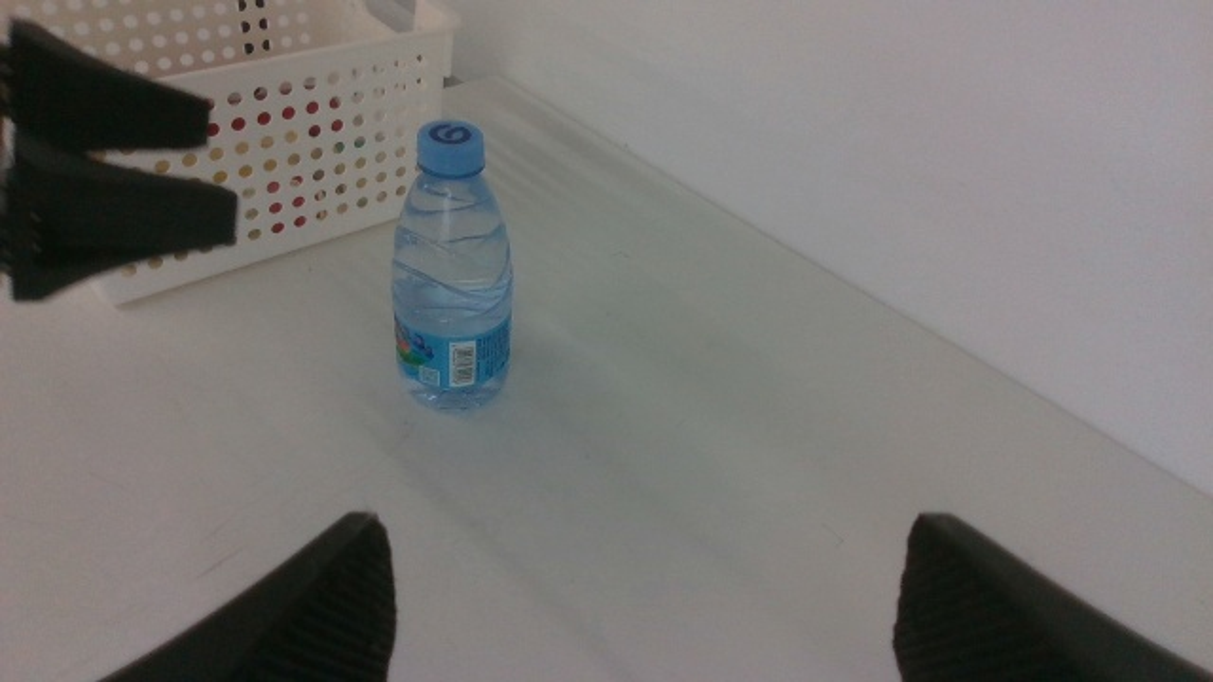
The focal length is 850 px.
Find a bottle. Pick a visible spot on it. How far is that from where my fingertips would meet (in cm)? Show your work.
Where the fingertips would meet: at (647, 576), depth ≈ 11.9 cm
Bottle: at (455, 266), depth ≈ 42.9 cm
Ahead = object depth - fingertip depth = 42.9 - 11.9 = 31.0 cm
Right of the fingertips ≈ -7.7 cm
Down from the fingertips ≈ -7.2 cm
Straight-line distance = sqrt(ahead^2 + right^2 + down^2) = sqrt(31.0^2 + (-7.7)^2 + (-7.2)^2) = 32.7 cm
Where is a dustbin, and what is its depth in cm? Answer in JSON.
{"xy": [249, 114], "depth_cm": 50.4}
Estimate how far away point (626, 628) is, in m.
0.40
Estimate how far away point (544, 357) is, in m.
0.55
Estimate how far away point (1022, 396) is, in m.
0.57
